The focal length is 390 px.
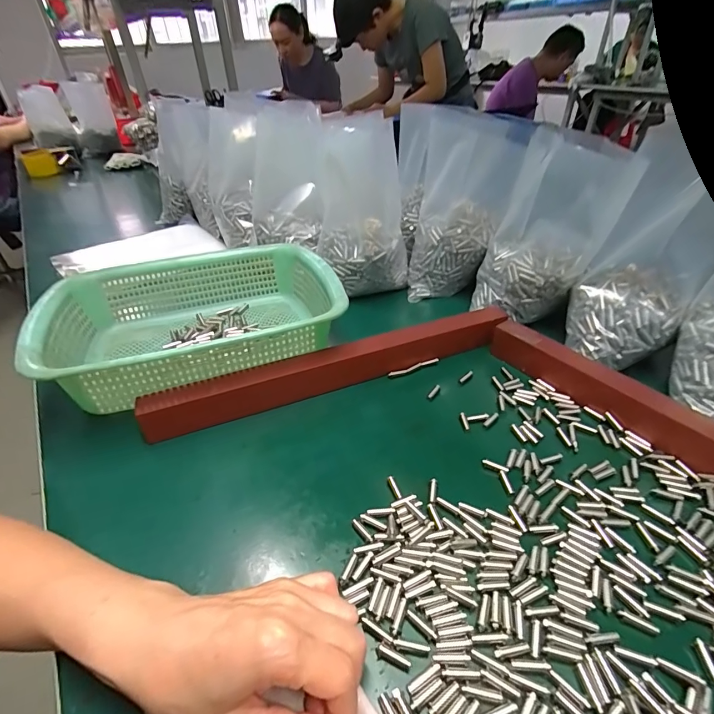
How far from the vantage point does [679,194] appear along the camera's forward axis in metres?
0.353

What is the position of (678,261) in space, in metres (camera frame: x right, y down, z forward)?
(0.337, -0.100, 0.413)

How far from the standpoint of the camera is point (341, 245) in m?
0.539

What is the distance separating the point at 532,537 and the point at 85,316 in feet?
1.654

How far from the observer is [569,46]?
1981mm

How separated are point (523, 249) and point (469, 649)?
0.395 m

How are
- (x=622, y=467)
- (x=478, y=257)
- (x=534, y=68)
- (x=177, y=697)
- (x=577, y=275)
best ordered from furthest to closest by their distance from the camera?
(x=534, y=68) → (x=478, y=257) → (x=577, y=275) → (x=622, y=467) → (x=177, y=697)

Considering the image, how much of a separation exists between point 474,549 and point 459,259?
0.373 metres

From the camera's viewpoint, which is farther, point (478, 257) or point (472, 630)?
point (478, 257)

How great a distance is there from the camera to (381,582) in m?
0.256

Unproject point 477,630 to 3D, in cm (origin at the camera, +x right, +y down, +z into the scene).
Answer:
(7.1, 16.2, 23.4)

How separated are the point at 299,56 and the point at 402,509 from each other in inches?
91.75

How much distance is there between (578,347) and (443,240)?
0.216 metres

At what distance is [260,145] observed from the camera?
1.931ft

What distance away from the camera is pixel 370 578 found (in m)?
0.258

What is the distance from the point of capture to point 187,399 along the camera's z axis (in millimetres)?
351

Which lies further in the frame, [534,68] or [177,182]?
[534,68]

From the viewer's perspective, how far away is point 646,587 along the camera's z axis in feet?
0.826

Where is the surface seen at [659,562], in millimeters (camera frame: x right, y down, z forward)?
(203, 138, 264)

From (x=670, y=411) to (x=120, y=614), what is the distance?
42.9cm

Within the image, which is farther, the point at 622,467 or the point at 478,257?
the point at 478,257

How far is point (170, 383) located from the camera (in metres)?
0.362

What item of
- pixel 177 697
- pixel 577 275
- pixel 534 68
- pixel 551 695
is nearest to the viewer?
pixel 177 697
